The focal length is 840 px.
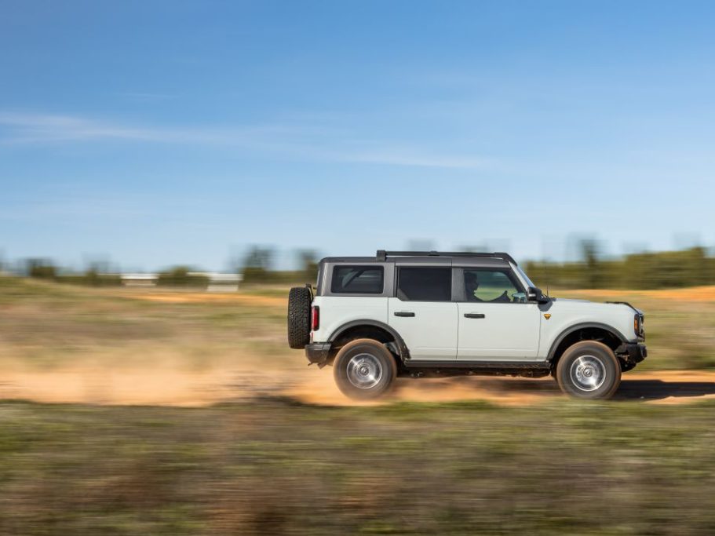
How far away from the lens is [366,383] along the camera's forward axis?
10976 millimetres

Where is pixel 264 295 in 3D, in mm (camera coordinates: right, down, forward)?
(-3138, 932, 28354)

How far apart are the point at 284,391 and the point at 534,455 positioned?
581 cm

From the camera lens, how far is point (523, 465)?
21.7 feet

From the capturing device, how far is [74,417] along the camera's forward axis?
9079mm

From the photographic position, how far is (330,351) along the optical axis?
11.0 metres

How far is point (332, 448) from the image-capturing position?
725 cm

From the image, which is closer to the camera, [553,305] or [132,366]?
[553,305]

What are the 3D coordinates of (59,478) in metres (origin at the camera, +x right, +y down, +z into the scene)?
(-2.26, 1.60, 6.36)

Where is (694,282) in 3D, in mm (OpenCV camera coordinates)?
(12632, 530, 31181)

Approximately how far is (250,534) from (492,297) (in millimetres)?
6119

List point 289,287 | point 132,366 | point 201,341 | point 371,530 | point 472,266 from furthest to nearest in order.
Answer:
point 289,287 → point 201,341 → point 132,366 → point 472,266 → point 371,530

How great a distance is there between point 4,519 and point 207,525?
1.43 m

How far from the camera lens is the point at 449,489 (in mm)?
6073

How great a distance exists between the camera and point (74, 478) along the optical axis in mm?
6365

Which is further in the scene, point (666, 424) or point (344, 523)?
point (666, 424)

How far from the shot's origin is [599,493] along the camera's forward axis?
6.04 m

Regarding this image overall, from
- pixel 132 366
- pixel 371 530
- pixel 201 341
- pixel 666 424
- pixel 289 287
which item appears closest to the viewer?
pixel 371 530

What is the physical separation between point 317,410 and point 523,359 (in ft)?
9.45

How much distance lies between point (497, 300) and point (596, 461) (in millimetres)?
4367

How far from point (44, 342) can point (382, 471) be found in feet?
42.0

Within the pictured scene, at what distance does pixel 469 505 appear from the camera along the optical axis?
584cm

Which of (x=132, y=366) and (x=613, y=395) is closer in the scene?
(x=613, y=395)
